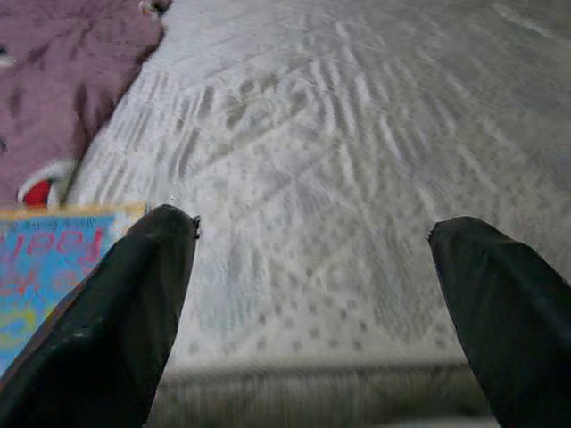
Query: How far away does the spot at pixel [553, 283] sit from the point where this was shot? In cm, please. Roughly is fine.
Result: It's roughly 7cm from the lens.
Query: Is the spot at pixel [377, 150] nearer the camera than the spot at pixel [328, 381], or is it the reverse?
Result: The closer one is the spot at pixel [328, 381].
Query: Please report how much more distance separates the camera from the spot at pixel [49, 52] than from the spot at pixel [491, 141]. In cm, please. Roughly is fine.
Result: About 19cm.
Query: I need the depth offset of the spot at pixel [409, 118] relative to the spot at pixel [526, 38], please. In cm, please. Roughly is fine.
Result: Approximately -20cm.
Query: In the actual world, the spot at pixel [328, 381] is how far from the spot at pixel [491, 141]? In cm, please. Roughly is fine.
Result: 36cm
